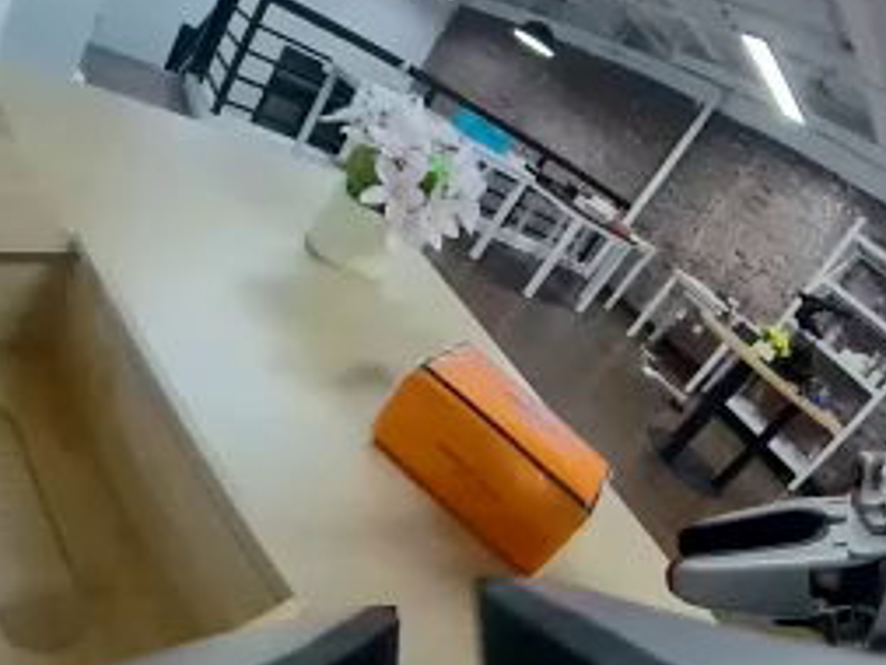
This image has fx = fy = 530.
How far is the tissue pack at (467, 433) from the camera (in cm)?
35.0
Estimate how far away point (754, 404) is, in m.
3.617
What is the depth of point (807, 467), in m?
3.560
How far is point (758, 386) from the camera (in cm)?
362.2
